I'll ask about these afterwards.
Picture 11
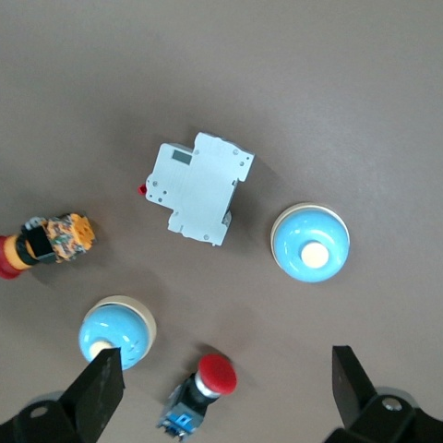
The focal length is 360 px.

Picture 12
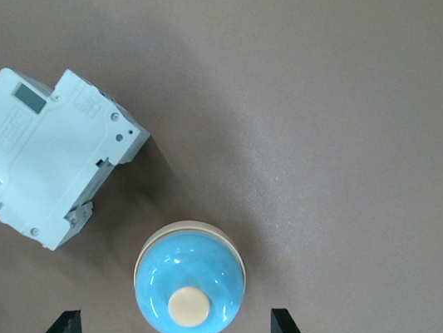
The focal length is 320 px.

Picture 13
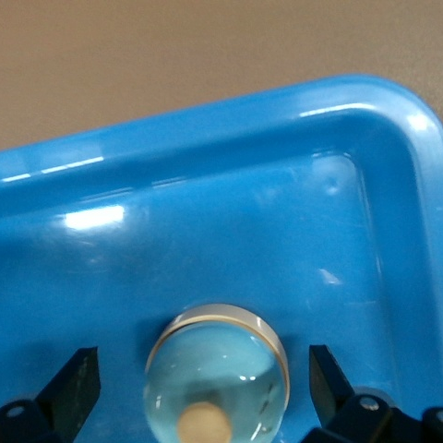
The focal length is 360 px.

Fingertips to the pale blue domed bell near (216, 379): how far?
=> approx 3.1 centimetres
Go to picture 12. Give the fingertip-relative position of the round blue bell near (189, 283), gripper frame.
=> 0.7 centimetres to the right, 2.0 centimetres up and 0.6 centimetres back, gripper frame.
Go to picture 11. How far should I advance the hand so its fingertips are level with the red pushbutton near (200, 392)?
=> About 12.6 centimetres along the axis.
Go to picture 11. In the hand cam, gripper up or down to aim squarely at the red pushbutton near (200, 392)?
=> The gripper should go down.
